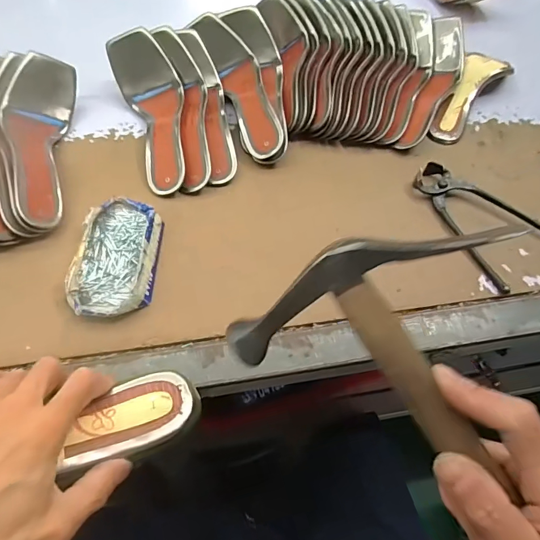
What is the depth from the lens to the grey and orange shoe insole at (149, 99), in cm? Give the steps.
Edge pixels: (127, 31), (178, 190)
Actual size across the view ≈ 21.4 cm
Apparent size = sqrt((178 - 127)^2 + (190 - 31)^2) = 167 px
Focal length ≈ 410 px
Distance = focal length * actual size / apparent size = 410 * 21.4 / 167 = 52.5 cm
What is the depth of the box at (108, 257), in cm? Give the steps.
Edge pixels: (115, 198), (115, 317)
Actual size across the view ≈ 12.2 cm
Apparent size = 317 - 198 = 119 px
Distance = focal length * actual size / apparent size = 410 * 12.2 / 119 = 42.0 cm
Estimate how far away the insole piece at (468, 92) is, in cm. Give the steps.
Edge pixels: (494, 58), (430, 138)
Actual size across the view ≈ 14.9 cm
Apparent size = sqrt((494 - 430)^2 + (138 - 58)^2) = 102 px
Distance = focal length * actual size / apparent size = 410 * 14.9 / 102 = 59.9 cm
